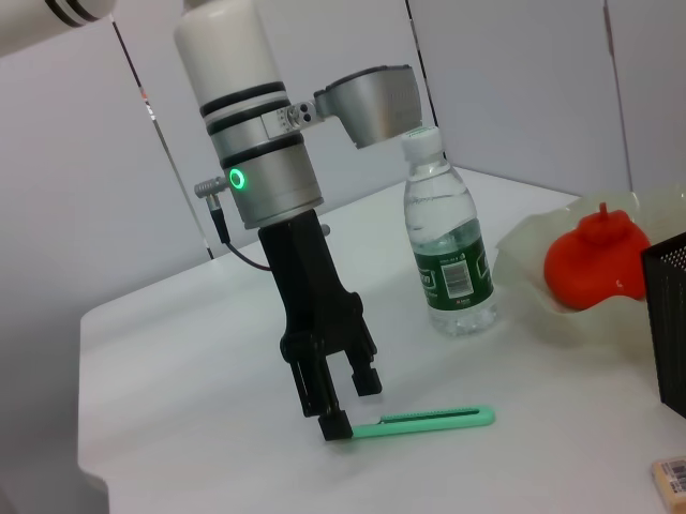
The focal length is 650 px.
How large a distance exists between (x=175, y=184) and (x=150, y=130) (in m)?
0.082

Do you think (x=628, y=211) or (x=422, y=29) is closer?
(x=628, y=211)

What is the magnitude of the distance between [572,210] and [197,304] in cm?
46.1

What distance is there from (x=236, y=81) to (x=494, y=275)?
0.263 metres

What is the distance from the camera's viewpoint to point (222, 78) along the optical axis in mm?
383

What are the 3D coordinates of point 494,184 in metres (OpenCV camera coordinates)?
(0.200, -0.102, 0.899)

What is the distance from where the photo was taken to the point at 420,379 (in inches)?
20.66

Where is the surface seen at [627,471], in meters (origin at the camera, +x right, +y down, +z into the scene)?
(0.161, 0.124, 0.380)

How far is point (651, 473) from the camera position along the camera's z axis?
373mm

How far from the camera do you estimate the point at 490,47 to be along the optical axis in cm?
82.3

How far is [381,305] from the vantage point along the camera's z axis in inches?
26.16

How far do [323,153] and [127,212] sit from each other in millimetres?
298

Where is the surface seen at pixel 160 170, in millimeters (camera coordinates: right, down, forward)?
(-268, -124, 920)

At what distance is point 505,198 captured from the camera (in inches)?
33.04

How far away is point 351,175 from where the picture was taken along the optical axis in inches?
40.03

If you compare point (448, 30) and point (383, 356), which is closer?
point (383, 356)

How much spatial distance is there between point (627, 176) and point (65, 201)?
0.704 metres

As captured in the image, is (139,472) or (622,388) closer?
(622,388)

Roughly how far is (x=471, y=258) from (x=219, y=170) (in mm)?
522

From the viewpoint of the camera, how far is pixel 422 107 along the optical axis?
102.7 centimetres

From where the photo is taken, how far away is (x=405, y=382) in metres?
0.526

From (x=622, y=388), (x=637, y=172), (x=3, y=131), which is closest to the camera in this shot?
(x=622, y=388)

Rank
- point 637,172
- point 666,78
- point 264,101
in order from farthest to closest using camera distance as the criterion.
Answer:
point 637,172, point 666,78, point 264,101
